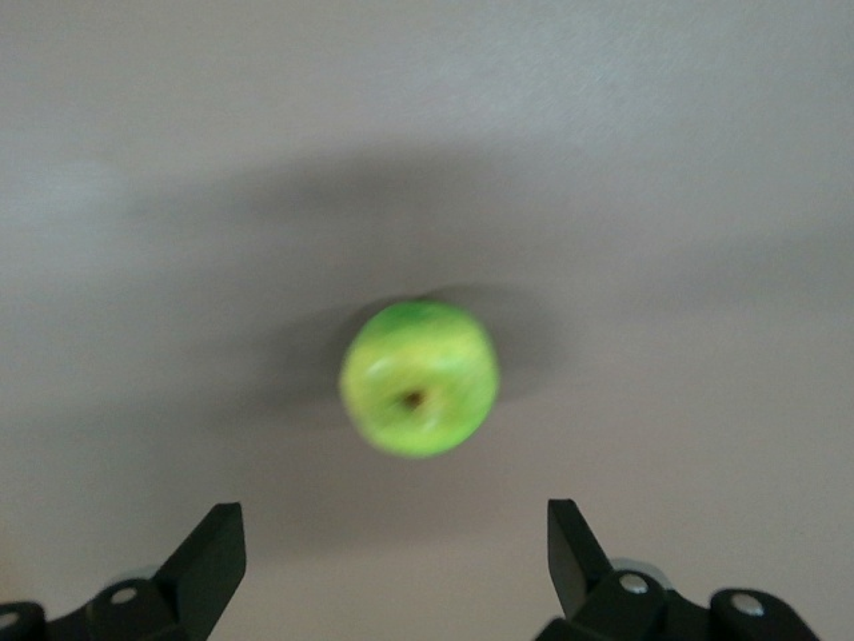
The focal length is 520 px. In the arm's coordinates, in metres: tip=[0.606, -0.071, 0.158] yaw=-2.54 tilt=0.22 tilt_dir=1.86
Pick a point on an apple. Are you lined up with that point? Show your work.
Apple: pixel (419, 370)
Where the gripper would land: (420, 376)
Offset right in the image ≈ 0.000 m
Offset up in the image ≈ 0.002 m
Image right, in the arm's axes = (cos(yaw), sin(yaw)) = (cos(-2.54), sin(-2.54)) = (-0.824, -0.566)
Image up, in the arm's axes = (-sin(yaw), cos(yaw)) = (0.566, -0.824)
Move = offset right * image right + offset up * image up = 0.000 * (-0.824, -0.566) + 0.002 * (0.566, -0.824) = (0.001, -0.002) m
Goal = tip + move = (0.606, -0.071) + (0.001, -0.002) = (0.607, -0.073) m
Distance to move = sqrt(0.001^2 + (-0.002)^2) = 0.002 m
Lined up (within 0.02 m)? 0.002 < 0.02, so yes
